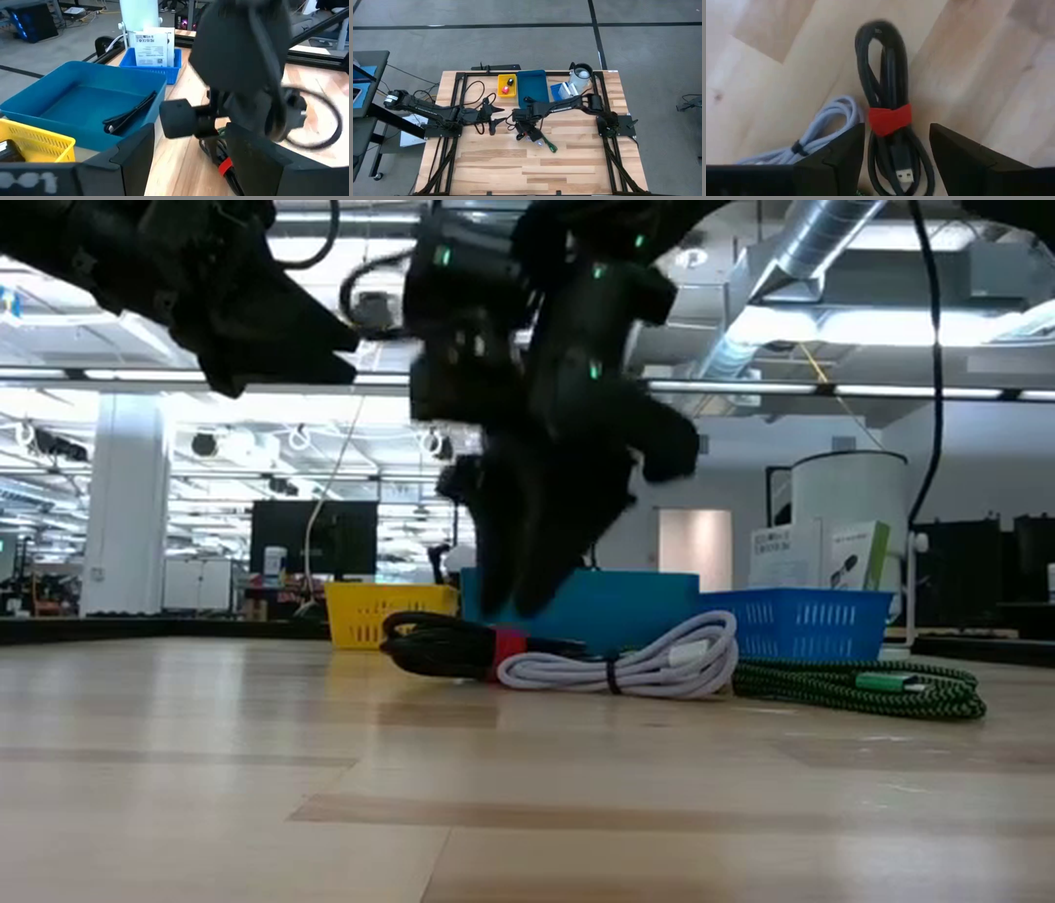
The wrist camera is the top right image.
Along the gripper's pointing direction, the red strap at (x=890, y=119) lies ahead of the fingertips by 0.01 meters.
